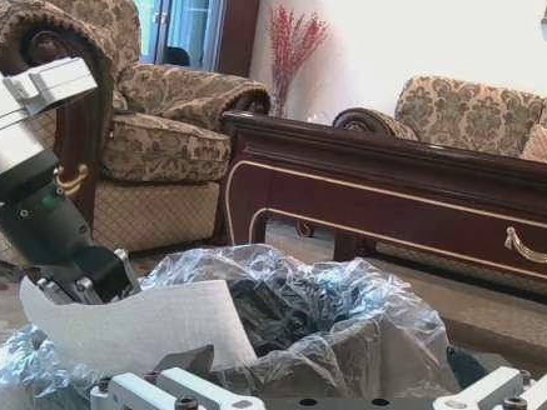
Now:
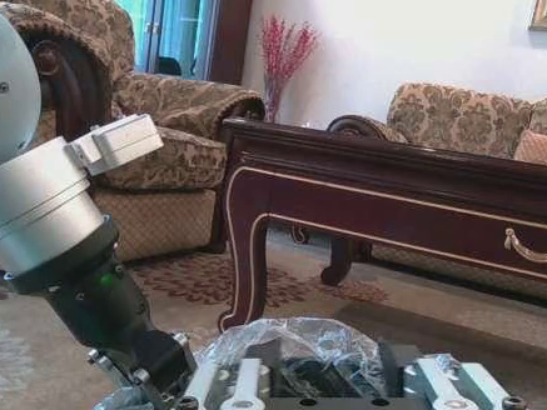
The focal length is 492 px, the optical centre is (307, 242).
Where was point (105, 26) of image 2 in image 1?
[111, 16]
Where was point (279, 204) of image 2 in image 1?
[279, 198]
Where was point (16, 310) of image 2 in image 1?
[16, 301]
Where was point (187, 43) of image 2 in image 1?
[196, 33]
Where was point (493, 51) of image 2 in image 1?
[505, 44]
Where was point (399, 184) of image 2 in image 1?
[400, 180]
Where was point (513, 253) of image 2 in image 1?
[514, 252]
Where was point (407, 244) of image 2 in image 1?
[406, 241]
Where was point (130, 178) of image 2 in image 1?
[132, 170]
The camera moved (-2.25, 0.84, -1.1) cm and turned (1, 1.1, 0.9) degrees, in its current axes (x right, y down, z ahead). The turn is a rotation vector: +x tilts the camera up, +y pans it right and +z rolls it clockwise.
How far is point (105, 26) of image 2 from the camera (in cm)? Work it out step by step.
Match in image 1: (111, 16)
Lens distortion: small
With the camera's turn undone = (111, 16) rotated by (-1, -1.1, -0.9) degrees = (98, 28)
Disparity in x = 98 − 105 = -7 px, too small to triangulate
Depth by eye ≈ 196.6 cm
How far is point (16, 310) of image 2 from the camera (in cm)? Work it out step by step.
Match in image 1: (16, 301)
Lens distortion: small
With the camera's turn undone = (16, 301) rotated by (-1, -1.1, -0.9) degrees = (3, 315)
Disparity in x = 3 − 16 = -13 px
Pixels from centre = 3 − 307 = -304 px
Depth = (focal length × move right − pixels from centre × move ahead) ÷ disparity = (492 × (-2.25) − (-304) × (-1.1)) ÷ (-13) = (-1107 − 334.4) ÷ (-13) = -1441.4 ÷ (-13) = 110.9 cm
